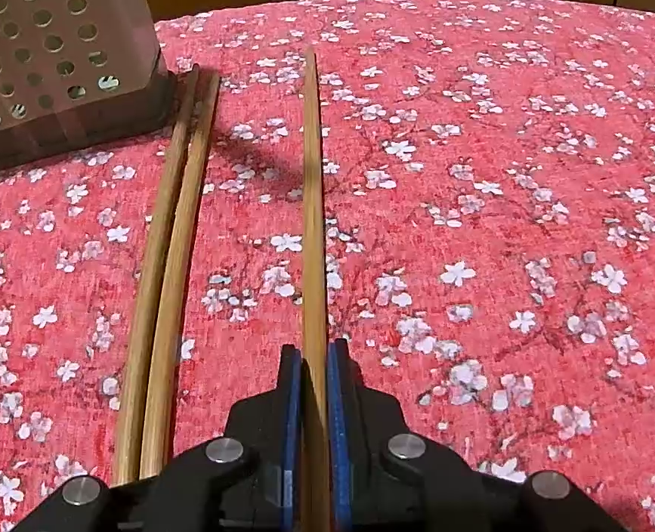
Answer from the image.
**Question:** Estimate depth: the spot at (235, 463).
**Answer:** roughly 76mm

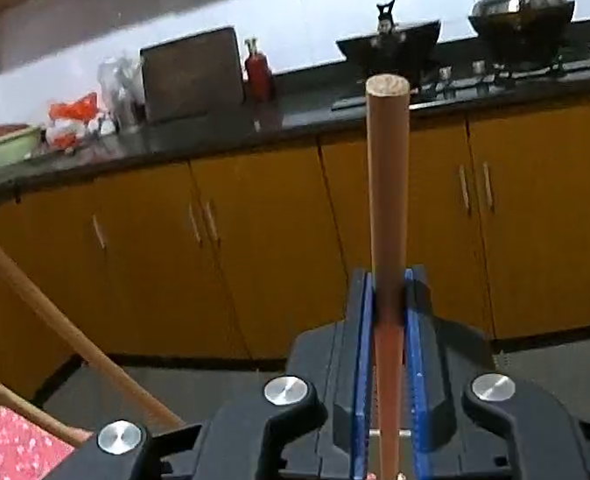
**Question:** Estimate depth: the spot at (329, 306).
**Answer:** roughly 1557mm

